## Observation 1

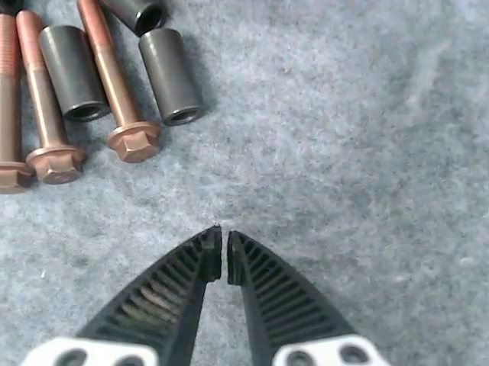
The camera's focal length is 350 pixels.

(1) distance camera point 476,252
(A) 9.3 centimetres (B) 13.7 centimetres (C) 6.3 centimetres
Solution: (B) 13.7 centimetres
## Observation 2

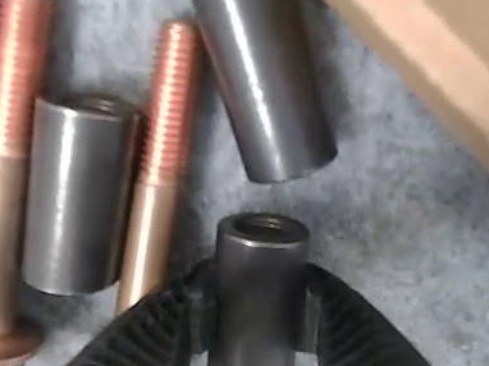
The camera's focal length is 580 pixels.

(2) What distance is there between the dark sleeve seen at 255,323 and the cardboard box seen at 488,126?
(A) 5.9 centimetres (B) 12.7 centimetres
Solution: (A) 5.9 centimetres
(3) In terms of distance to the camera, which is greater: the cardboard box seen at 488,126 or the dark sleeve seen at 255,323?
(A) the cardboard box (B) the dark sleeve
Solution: (B) the dark sleeve
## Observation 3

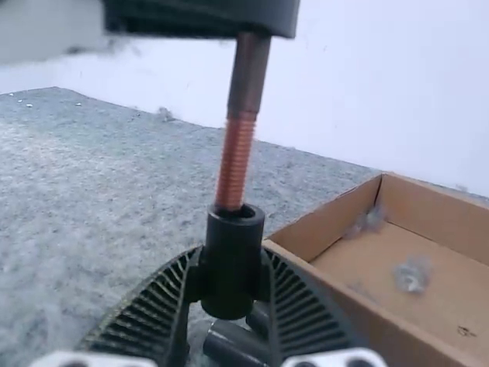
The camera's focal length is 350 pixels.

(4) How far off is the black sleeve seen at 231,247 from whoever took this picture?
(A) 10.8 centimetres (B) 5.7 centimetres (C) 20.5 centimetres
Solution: (A) 10.8 centimetres
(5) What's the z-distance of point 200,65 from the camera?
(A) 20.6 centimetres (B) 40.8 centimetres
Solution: (B) 40.8 centimetres
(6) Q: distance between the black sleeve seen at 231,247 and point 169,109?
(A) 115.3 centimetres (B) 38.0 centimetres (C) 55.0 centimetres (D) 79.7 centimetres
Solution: (B) 38.0 centimetres
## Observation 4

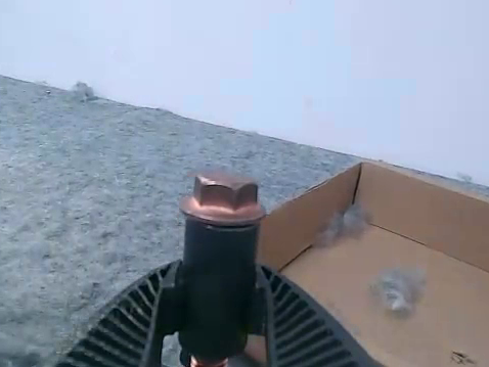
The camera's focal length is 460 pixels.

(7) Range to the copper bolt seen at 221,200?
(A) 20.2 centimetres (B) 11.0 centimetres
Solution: (B) 11.0 centimetres
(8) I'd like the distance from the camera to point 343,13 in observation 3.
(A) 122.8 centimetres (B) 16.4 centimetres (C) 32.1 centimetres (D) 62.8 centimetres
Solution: (C) 32.1 centimetres
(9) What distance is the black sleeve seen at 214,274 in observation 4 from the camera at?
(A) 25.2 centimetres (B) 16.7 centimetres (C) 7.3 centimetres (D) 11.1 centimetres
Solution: (D) 11.1 centimetres
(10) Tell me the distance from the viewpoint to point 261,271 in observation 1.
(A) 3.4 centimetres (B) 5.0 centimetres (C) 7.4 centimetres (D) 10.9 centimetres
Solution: (D) 10.9 centimetres
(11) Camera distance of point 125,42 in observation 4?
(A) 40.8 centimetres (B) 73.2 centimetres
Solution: (A) 40.8 centimetres
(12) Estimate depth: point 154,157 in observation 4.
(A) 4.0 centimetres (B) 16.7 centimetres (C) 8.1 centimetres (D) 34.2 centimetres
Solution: (D) 34.2 centimetres
